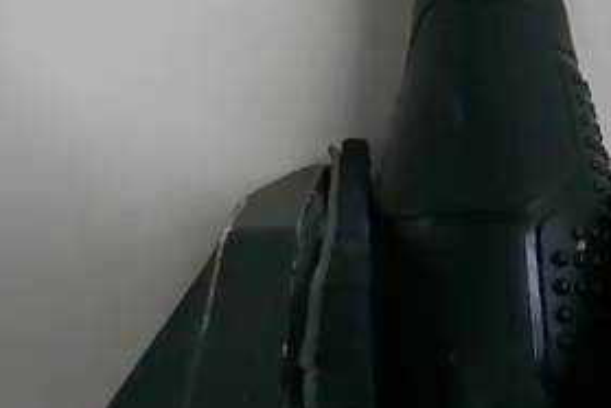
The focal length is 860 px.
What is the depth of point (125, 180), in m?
0.101
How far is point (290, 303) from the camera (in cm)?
6.5
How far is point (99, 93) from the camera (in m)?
0.104
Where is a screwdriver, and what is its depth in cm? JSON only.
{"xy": [491, 183], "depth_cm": 7.8}
